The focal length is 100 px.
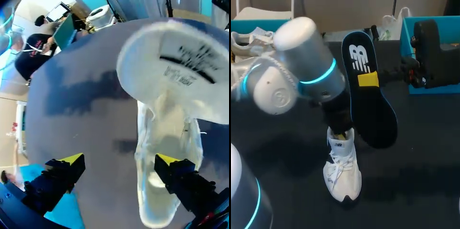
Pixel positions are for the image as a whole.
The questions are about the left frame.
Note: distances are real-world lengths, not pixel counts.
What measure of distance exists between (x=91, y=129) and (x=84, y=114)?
0.156 feet

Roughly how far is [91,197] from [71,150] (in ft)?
0.555

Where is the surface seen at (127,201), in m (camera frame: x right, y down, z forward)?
(0.030, 0.223, 0.186)

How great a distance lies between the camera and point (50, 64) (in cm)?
43.6

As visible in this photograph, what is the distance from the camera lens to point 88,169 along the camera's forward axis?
24.5 centimetres

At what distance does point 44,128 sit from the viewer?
1.237 feet

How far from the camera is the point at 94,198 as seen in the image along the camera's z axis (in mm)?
230

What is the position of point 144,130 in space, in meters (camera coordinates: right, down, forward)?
(0.056, 0.030, 0.182)

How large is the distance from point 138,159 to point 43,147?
0.443 m

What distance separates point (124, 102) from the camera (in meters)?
0.216

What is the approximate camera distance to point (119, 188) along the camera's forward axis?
201mm

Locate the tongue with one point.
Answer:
[183,66]

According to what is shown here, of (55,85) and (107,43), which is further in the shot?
(55,85)

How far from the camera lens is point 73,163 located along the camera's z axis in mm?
78

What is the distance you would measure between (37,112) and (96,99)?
42.2 centimetres

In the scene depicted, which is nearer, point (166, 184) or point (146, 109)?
point (166, 184)

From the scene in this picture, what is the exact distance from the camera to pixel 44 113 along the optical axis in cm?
38.2

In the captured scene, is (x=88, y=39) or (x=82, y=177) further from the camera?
(x=88, y=39)
